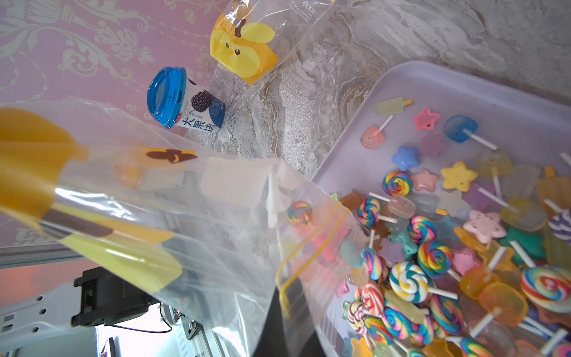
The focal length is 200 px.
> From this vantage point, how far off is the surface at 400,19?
9.0 in
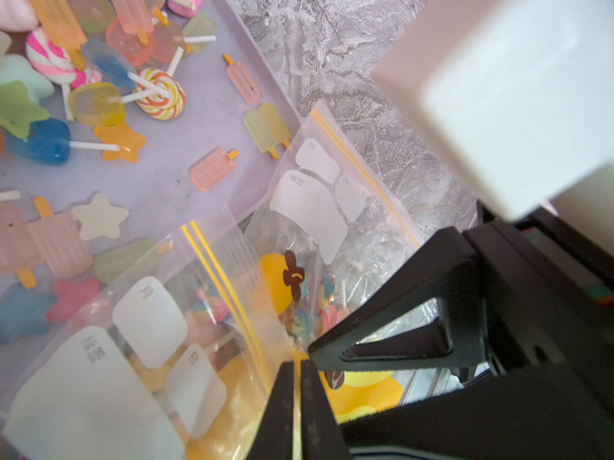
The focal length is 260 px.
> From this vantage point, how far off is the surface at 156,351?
3.5 in
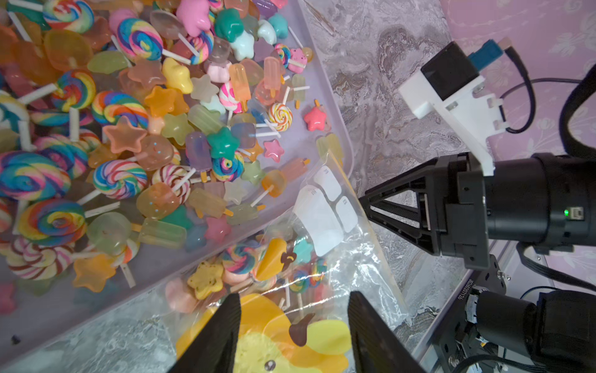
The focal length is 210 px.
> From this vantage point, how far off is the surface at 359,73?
11.0 in
